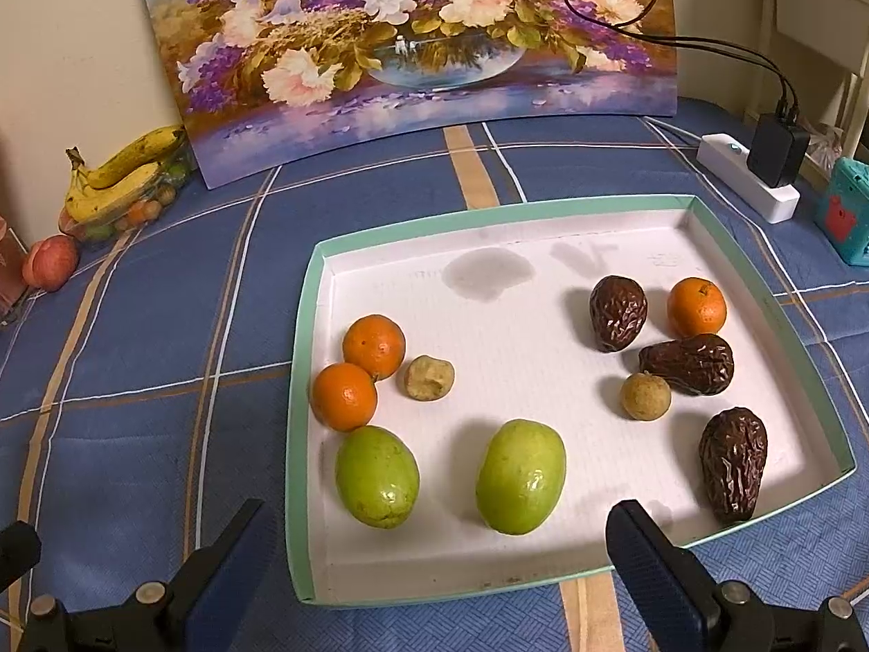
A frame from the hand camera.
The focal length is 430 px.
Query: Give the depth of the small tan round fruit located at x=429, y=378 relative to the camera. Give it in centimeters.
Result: 21.9 centimeters
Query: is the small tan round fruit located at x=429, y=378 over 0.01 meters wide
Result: yep
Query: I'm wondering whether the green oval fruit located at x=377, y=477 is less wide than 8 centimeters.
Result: yep
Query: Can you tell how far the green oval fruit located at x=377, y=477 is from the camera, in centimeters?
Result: 18.2 centimeters
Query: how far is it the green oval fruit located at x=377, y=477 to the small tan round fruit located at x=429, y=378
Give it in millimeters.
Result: 61 millimeters
